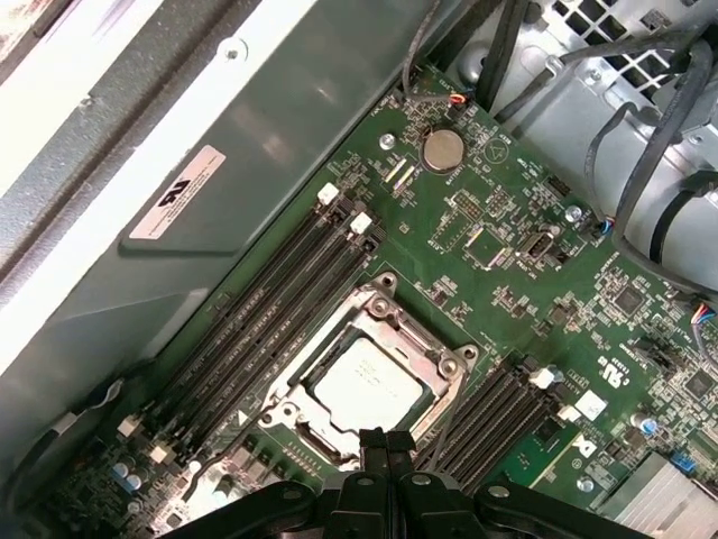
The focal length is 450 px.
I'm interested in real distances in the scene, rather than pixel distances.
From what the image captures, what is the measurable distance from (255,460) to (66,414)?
0.088m

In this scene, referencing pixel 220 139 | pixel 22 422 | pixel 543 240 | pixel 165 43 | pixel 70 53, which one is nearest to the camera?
pixel 165 43

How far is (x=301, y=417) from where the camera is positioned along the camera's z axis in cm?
22.5

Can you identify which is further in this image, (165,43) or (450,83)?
(450,83)

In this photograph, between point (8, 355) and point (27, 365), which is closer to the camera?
point (8, 355)

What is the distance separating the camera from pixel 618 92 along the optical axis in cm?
23.3

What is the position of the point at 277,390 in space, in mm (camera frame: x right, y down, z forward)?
(-41, 59, 226)

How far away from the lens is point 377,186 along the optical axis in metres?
0.223

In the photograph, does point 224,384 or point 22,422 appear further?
point 224,384

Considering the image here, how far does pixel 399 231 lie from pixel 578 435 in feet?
0.463

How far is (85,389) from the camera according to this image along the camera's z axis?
18.6 centimetres

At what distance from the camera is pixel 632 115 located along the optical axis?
0.768ft

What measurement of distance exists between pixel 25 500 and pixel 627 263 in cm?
31.0

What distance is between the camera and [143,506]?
23.0 cm

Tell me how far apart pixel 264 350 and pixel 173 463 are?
67 millimetres

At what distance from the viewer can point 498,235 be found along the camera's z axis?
224 mm

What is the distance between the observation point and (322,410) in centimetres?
22.1

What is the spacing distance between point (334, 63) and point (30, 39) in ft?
0.647

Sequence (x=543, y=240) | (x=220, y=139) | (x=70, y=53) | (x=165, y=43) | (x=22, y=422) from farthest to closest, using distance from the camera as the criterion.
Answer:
(x=70, y=53), (x=543, y=240), (x=22, y=422), (x=220, y=139), (x=165, y=43)

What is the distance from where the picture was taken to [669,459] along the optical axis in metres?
0.226

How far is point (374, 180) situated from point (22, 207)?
0.544ft

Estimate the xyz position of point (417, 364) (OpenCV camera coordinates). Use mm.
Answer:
(29, 44, 220)

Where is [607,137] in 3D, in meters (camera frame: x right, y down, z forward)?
(0.134, -0.074, 0.236)
